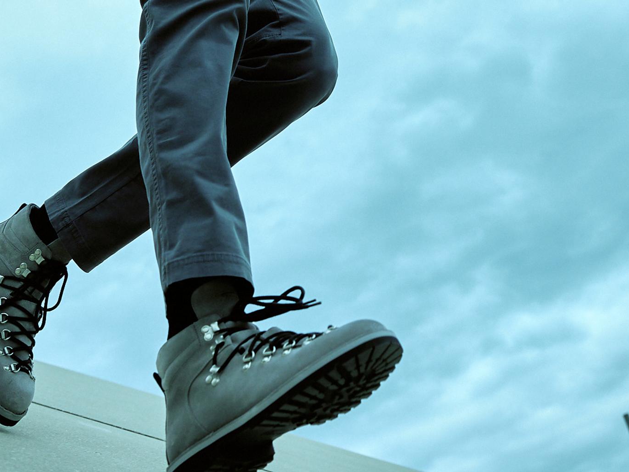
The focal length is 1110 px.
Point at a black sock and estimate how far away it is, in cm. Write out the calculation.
Location: (183, 303)
Opposite edges: (164, 313), (244, 279)
Apparent size = sqrt((244 - 164)^2 + (313 - 279)^2) = 87 px
Physical size: about 10.1 cm
Depth = focal length * physical size / apparent size = 1110 * 10.1 / 87 = 128.9 cm
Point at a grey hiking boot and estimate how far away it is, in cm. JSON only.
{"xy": [0, 310], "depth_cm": 153.8}
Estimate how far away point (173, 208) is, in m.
1.293
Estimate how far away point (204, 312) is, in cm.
128.3
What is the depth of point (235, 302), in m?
1.290
